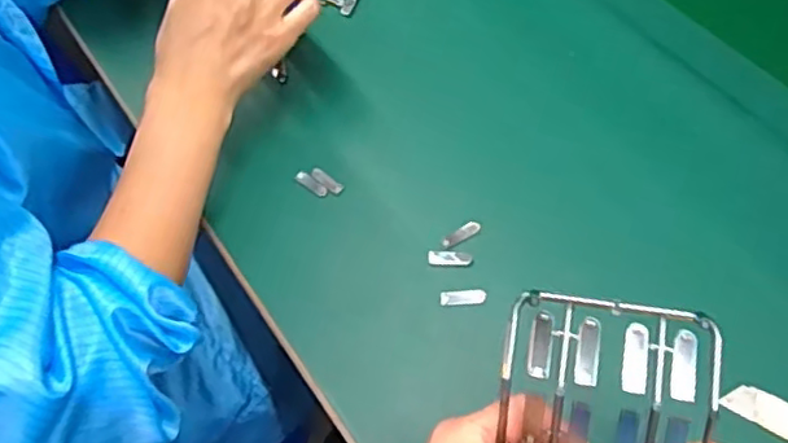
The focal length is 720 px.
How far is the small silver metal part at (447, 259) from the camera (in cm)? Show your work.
Edges: (427, 258), (473, 258)
Actual size ≈ 3.0 cm
Apparent size = 473 − 427 = 46 px
Distance from the camera = focal length × actual size / apparent size = 720 × 3.0 / 46 = 47.0 cm
